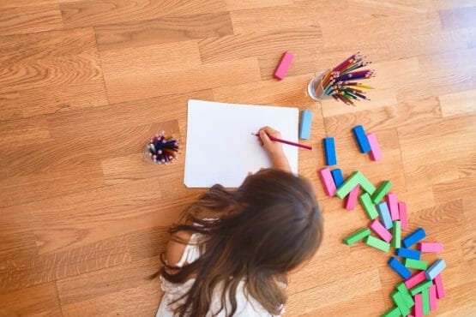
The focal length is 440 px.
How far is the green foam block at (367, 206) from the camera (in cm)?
119.9
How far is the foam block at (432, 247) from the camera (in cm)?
126.9
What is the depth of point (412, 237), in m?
1.24
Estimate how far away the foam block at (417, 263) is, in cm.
124.5
